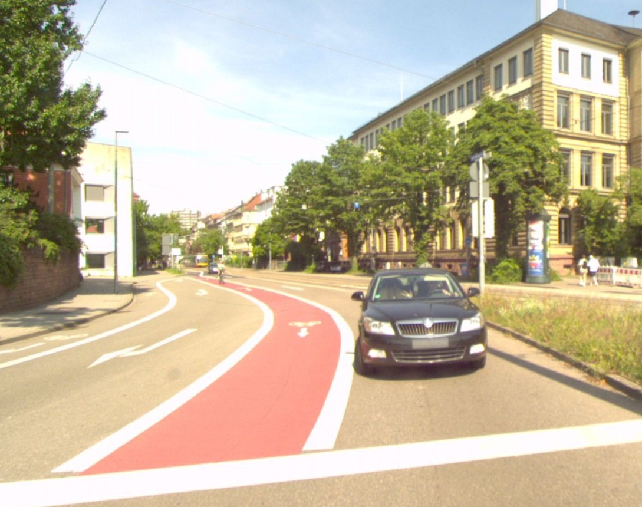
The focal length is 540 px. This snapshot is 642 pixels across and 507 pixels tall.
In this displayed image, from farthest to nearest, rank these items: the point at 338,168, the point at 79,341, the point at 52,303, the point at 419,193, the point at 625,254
the point at 338,168 > the point at 419,193 > the point at 625,254 > the point at 52,303 > the point at 79,341

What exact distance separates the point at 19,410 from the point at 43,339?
329 inches

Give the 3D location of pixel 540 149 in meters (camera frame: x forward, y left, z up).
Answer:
(30.78, -13.50, 6.35)

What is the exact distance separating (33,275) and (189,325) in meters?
8.99

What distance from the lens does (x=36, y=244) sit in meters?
21.6

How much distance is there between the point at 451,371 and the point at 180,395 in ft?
12.3

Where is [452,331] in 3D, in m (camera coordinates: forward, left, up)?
(6.68, -1.73, -1.00)

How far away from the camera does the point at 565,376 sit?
270 inches

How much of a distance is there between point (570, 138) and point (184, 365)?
38.4 metres

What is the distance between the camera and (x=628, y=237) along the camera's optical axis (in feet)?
118

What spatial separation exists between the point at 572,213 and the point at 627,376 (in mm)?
38053

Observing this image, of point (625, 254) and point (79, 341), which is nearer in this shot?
point (79, 341)

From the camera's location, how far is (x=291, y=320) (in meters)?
16.2

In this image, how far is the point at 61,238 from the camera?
110 feet

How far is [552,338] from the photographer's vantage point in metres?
8.20

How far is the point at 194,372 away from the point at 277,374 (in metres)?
1.53

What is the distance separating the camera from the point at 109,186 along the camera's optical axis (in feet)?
203

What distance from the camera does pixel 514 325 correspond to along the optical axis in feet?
33.6

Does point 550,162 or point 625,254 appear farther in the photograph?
point 550,162

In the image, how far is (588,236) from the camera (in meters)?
37.3

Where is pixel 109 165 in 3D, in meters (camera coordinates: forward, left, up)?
(61.27, 20.66, 8.89)

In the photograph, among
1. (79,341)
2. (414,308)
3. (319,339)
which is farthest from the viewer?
(79,341)
